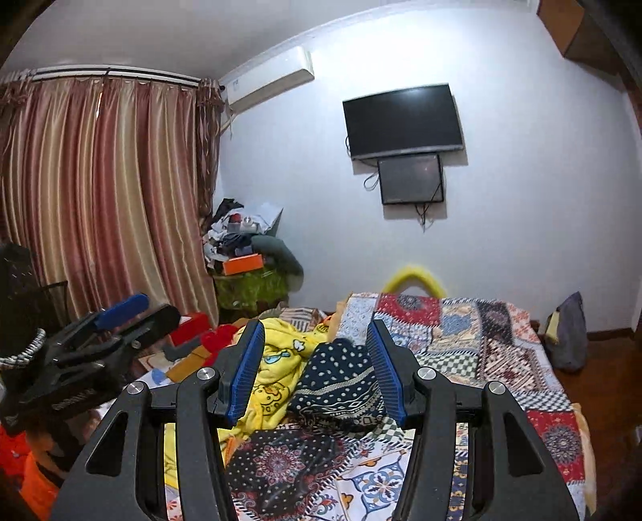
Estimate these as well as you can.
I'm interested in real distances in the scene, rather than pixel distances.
The estimated distance from the point at (431, 84) to the point at (399, 180) is 68 cm.
The point at (291, 162) appears at a camera distance of 179 cm.
Depth comparison of the point at (297, 447) and the point at (431, 84): the farther is the point at (431, 84).
The estimated depth of the point at (399, 180) from the camera is 136 cm.
